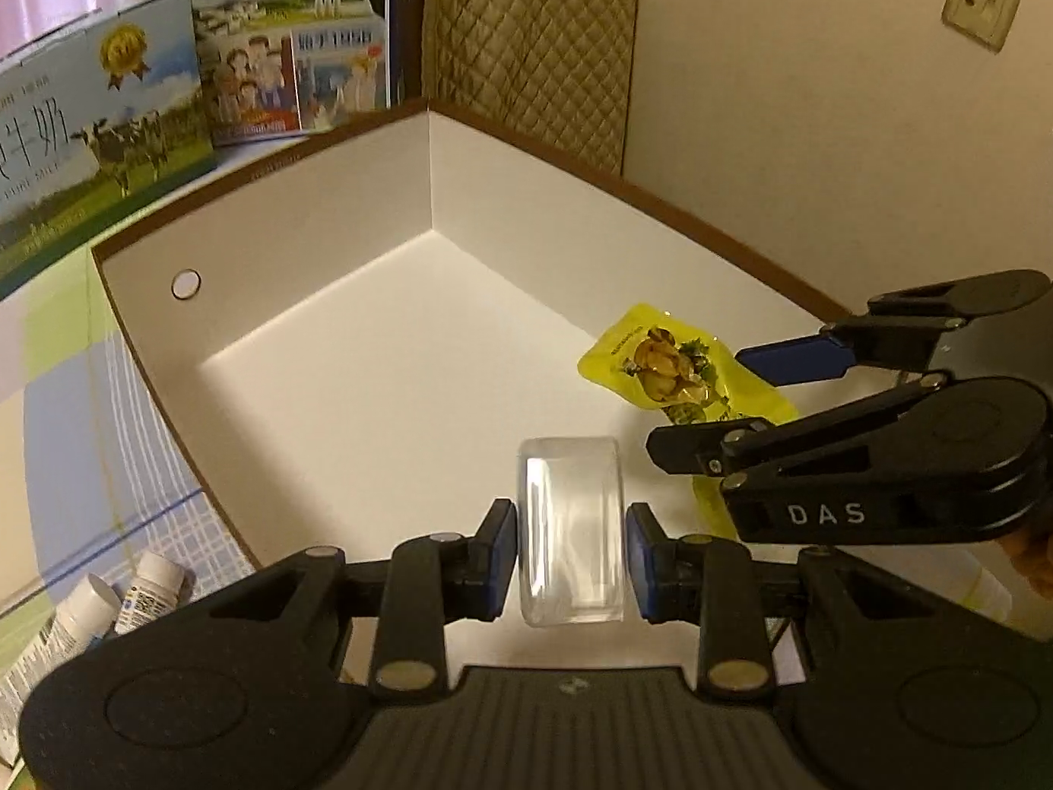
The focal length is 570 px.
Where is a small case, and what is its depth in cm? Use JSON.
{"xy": [570, 531], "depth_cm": 13.3}
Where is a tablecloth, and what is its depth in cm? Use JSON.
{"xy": [95, 410], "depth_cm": 27.7}
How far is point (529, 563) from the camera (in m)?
0.129
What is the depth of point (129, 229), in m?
0.225
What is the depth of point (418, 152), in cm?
36.9
